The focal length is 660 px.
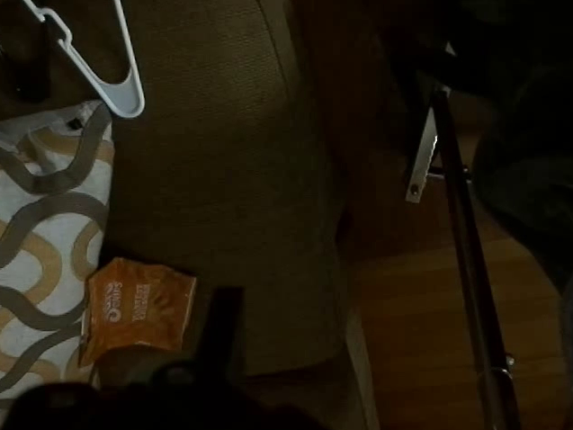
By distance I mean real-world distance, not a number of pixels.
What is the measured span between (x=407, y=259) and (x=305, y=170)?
60.5 centimetres

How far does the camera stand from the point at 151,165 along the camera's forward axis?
73.3 centimetres

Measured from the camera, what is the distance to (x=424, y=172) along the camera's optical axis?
1.09 meters

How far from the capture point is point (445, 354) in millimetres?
1428

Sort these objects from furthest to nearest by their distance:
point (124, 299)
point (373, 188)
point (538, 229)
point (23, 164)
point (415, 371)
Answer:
point (415, 371)
point (373, 188)
point (124, 299)
point (23, 164)
point (538, 229)

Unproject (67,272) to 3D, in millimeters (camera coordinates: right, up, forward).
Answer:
(-228, -60, 692)

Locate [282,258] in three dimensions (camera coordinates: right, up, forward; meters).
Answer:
(-0.005, -0.052, 0.783)

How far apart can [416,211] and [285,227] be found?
550mm

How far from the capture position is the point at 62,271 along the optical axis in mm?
689

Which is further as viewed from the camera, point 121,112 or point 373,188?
point 373,188

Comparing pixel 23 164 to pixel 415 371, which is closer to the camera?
pixel 23 164

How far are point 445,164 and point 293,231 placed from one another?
8.13 inches

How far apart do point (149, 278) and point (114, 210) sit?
93 mm

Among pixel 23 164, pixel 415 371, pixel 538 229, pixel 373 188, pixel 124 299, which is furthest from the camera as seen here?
pixel 415 371

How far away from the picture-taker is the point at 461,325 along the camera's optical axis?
1.38 metres

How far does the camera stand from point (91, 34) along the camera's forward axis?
0.68 metres

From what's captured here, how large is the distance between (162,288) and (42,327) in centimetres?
14.7

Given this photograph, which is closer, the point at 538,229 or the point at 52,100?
the point at 538,229

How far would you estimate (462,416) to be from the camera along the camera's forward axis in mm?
1512

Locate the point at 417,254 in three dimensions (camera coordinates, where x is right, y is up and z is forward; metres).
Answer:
(0.261, -0.078, 1.307)

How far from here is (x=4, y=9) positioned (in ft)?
2.28

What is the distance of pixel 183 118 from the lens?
0.71m

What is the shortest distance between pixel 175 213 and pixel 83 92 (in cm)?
16.4
